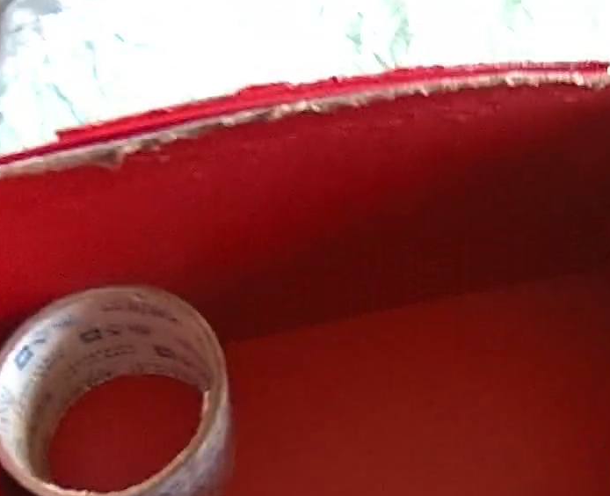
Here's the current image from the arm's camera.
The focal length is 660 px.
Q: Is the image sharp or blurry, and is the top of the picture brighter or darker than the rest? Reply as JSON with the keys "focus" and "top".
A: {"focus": "blurry", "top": "brighter"}
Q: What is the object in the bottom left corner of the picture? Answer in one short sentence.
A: It is a roll of tape with printing on the inside of its core.
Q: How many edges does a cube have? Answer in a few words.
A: Twelve edges
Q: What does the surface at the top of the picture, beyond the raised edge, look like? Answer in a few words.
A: Pale, with faint greenish marks
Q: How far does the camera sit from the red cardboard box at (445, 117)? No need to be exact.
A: approx. 20 cm
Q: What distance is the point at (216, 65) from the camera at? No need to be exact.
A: approx. 41 cm
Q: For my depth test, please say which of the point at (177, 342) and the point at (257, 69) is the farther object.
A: the point at (257, 69)
